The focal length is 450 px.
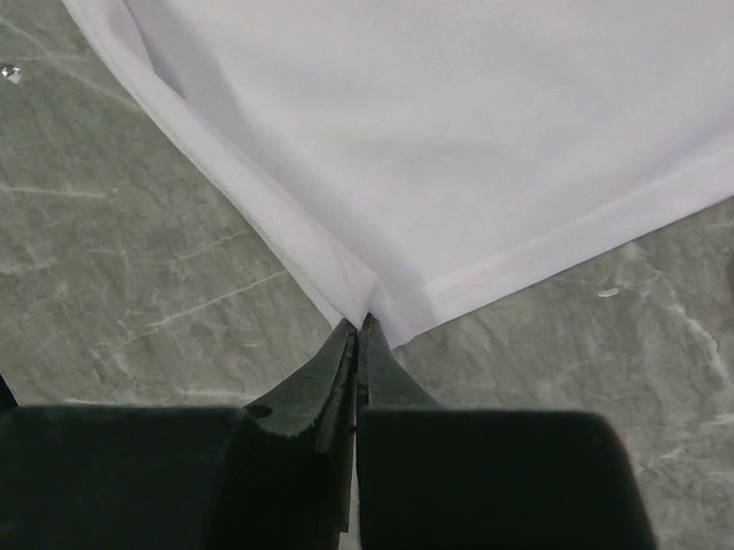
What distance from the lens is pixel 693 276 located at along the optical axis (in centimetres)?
19.4

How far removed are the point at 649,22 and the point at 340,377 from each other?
0.178 m

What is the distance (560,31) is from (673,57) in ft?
0.150

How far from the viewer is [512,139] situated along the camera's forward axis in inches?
7.09

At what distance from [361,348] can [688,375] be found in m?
0.176

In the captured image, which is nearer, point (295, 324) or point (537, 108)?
point (537, 108)

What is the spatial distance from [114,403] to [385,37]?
0.669 ft

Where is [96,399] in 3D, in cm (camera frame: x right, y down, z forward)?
(-13.3, 6.0, 21.3)

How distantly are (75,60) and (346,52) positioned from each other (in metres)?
0.107

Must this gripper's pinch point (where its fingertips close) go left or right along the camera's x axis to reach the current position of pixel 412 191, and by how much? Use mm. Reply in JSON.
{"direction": "right", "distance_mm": 20}

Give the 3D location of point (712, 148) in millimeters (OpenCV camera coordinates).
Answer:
(136, -50, 180)

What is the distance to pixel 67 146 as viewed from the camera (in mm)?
184

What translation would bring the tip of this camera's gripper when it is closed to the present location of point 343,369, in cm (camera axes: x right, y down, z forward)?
(-0.2, 0.3, -5.1)

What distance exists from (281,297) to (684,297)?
0.177 metres

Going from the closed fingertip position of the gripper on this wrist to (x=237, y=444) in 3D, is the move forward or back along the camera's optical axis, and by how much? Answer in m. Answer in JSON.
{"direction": "back", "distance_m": 0.115}

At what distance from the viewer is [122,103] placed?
17.9 cm

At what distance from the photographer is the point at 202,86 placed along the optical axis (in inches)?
6.92

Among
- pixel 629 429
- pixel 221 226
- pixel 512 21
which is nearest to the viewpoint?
pixel 512 21

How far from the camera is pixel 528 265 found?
193mm

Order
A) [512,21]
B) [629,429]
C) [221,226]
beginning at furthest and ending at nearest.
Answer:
[629,429] → [221,226] → [512,21]

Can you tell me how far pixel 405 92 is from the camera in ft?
0.575

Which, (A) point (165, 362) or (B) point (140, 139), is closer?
(B) point (140, 139)

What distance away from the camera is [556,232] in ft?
0.621

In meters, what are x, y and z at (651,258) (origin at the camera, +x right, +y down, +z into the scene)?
(0.119, -0.006, 0.192)

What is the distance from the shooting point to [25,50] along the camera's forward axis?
0.577ft

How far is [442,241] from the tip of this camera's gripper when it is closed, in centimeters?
6.1
